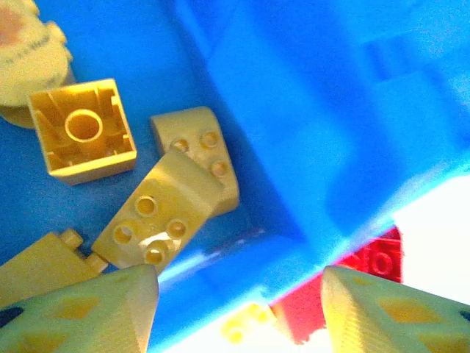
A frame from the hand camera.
- Turning the image 90 degrees clockwise, in which half would the yellow brick near (81, 123) land, bottom or top?
- top
- If the red lego near (297, 310) tows the yellow brick near (81, 123) behind it, which way is the pair heading in the image, right or left?
- right
- If the photo were rotated 90 degrees clockwise, which would be further right: the red lego near (297, 310) or the yellow brick near (81, 123)?
- the yellow brick
